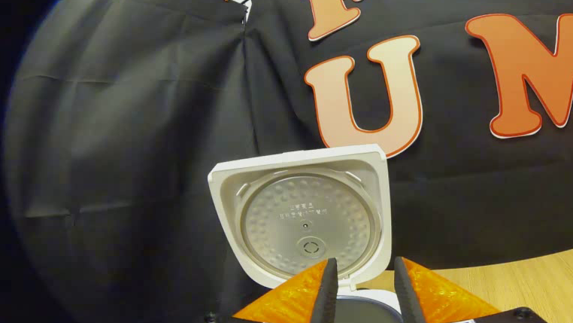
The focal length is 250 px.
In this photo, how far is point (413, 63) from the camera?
17.49 inches

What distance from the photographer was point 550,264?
0.260 metres

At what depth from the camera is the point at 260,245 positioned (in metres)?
0.360

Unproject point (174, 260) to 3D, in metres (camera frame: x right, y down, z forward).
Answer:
(-0.365, 0.325, 0.623)

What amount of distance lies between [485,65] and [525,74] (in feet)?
0.297

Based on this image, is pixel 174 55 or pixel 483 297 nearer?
pixel 483 297

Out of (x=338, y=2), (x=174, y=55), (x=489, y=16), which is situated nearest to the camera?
(x=489, y=16)

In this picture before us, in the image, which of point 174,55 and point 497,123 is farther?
point 174,55

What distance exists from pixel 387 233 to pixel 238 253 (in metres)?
0.234

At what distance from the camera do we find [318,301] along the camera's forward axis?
98 mm

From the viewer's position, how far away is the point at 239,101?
0.909m

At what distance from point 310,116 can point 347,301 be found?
0.589 metres

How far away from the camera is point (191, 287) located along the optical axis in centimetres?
62.4

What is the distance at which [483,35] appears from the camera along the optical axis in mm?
307

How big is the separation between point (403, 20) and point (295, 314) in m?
0.659

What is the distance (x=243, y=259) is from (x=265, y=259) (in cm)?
3.6

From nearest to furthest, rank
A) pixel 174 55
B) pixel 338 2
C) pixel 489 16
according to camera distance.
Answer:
1. pixel 489 16
2. pixel 338 2
3. pixel 174 55

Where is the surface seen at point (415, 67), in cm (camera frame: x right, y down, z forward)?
(27.4, -24.4, 44.3)

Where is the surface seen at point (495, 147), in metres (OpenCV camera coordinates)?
(0.408, -0.030, 0.343)

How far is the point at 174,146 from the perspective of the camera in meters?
0.701

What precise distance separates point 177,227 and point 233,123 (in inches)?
17.64

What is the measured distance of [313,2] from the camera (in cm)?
69.2

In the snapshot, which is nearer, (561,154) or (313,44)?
(561,154)
